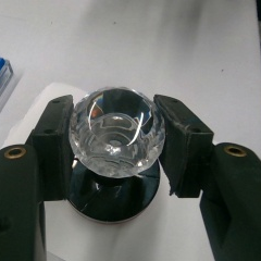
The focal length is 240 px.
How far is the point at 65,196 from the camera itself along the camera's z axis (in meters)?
0.085

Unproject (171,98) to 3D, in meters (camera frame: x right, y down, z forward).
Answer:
(0.019, -0.015, 0.114)

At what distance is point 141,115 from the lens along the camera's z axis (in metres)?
0.099

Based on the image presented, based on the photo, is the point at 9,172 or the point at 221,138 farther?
the point at 221,138

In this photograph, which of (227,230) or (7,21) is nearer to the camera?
(227,230)

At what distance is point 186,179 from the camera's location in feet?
0.291

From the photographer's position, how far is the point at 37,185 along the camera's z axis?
0.205ft

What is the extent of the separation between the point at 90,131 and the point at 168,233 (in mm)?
77

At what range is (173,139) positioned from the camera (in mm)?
94

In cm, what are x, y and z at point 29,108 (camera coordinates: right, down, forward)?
(-7.2, -1.6, 16.1)

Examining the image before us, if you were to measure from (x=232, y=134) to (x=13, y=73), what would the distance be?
168 mm

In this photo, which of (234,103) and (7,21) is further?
(7,21)

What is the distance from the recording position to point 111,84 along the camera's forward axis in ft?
0.594

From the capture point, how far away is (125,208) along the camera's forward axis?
0.116m

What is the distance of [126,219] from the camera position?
0.119 meters

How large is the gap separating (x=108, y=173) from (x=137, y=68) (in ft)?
0.405

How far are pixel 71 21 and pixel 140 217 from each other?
0.181 m
